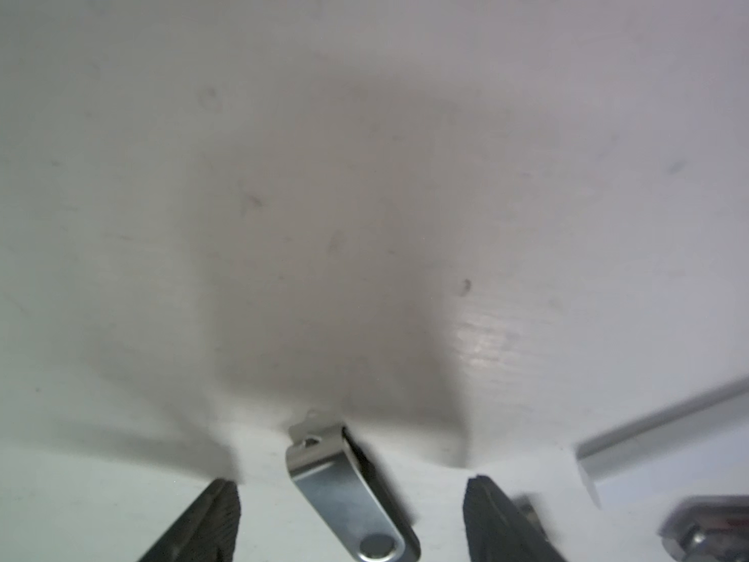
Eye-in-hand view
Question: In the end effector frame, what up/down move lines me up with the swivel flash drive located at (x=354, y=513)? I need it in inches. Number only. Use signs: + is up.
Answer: -0.2

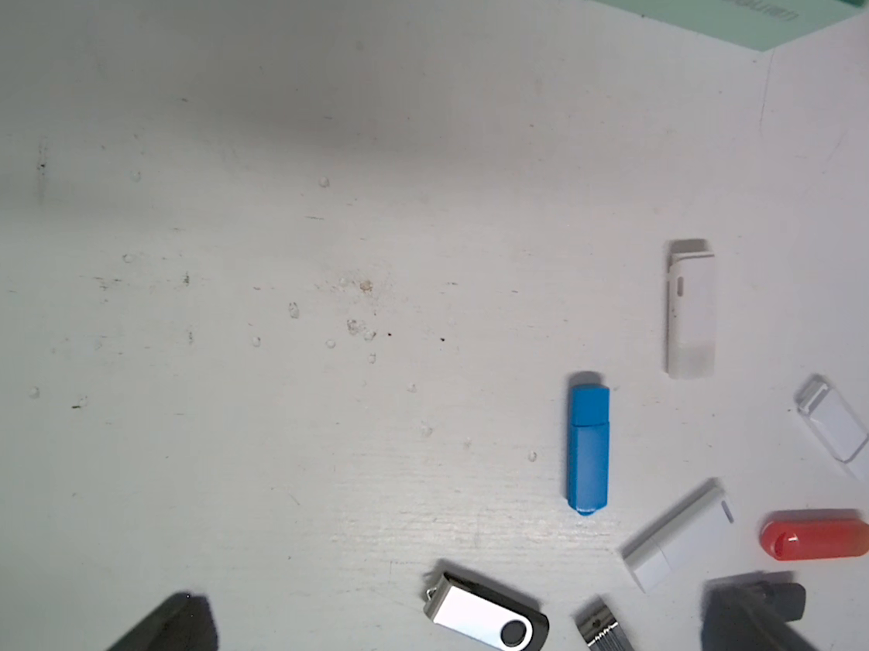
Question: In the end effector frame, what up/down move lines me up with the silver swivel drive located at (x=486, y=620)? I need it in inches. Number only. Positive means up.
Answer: -4.6

